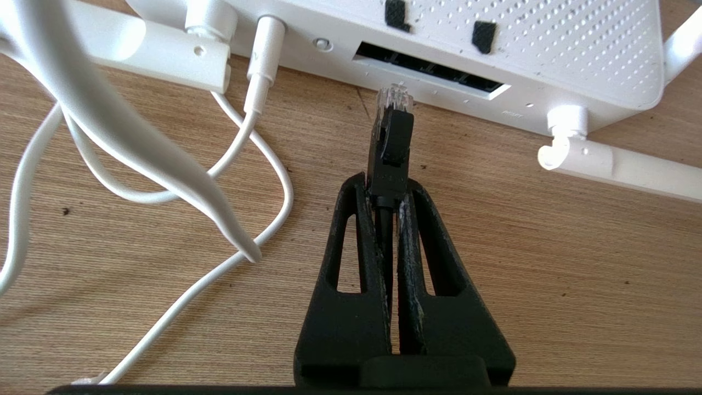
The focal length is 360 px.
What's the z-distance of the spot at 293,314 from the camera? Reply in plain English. The camera is 4.8 inches from the spot at 293,314.
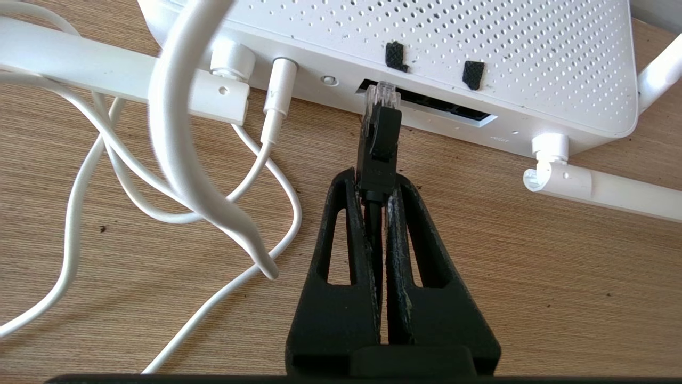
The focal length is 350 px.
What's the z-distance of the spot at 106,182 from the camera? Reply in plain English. The camera is 4.8 inches from the spot at 106,182.
